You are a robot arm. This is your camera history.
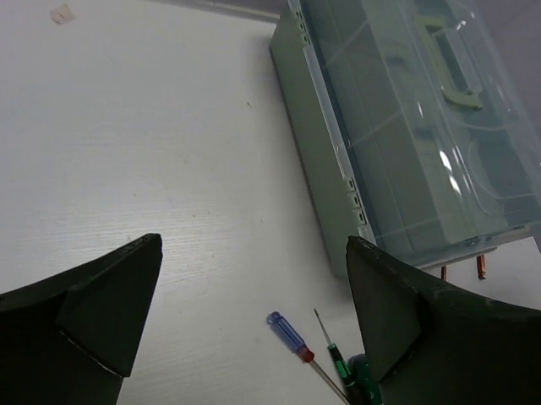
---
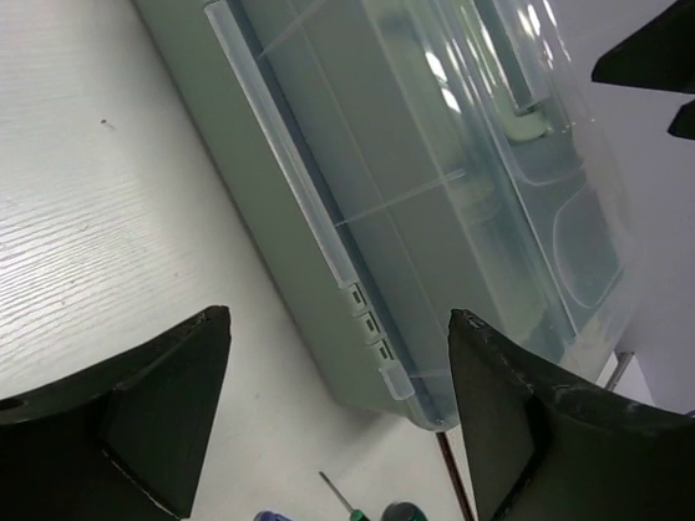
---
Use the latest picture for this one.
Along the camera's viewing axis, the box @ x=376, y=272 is 275 mm out.
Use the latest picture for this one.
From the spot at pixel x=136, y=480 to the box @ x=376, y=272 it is 197 mm.
